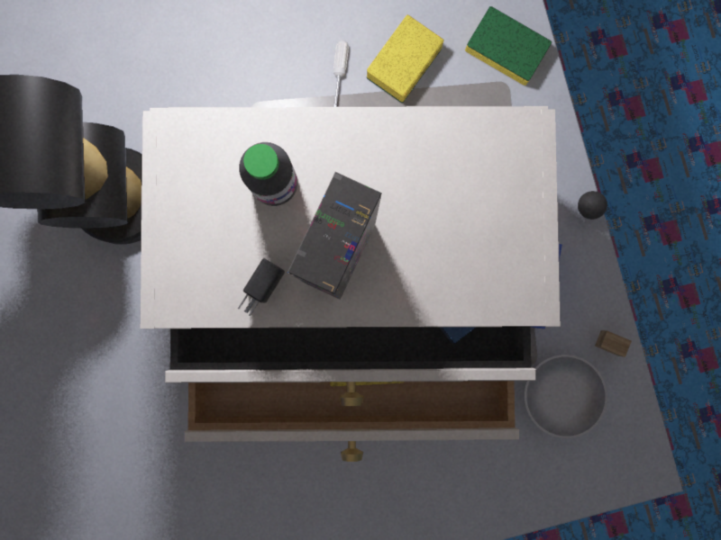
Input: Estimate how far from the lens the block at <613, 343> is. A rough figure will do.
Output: Estimated at 999 mm.
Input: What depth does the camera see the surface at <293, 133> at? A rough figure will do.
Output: About 764 mm from the camera.
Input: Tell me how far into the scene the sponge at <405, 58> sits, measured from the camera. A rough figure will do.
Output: Maybe 1011 mm.
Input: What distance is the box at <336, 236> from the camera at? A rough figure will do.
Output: Around 560 mm.
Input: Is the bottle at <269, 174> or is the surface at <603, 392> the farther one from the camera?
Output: The surface at <603, 392>, it's more distant.
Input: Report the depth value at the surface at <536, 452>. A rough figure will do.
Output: Estimated at 1016 mm.
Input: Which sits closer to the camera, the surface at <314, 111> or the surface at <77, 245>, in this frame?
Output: The surface at <314, 111>.
